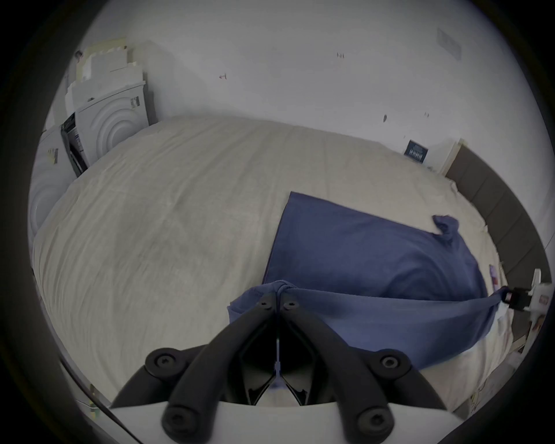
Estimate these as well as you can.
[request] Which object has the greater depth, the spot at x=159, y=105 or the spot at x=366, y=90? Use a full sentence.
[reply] Depth comparison of the spot at x=159, y=105 and the spot at x=366, y=90: the farther is the spot at x=159, y=105.
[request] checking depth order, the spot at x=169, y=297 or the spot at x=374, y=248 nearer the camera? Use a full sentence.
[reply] Comparing the spot at x=169, y=297 and the spot at x=374, y=248, the smaller distance from the camera belongs to the spot at x=169, y=297.
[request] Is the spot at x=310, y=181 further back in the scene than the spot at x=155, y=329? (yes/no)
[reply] yes
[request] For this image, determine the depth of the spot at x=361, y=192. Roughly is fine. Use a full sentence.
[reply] The picture puts the spot at x=361, y=192 at a depth of 15 in.
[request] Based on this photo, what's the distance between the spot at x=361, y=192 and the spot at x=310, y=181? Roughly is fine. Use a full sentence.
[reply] distance from the spot at x=361, y=192 to the spot at x=310, y=181 is roughly 5 in
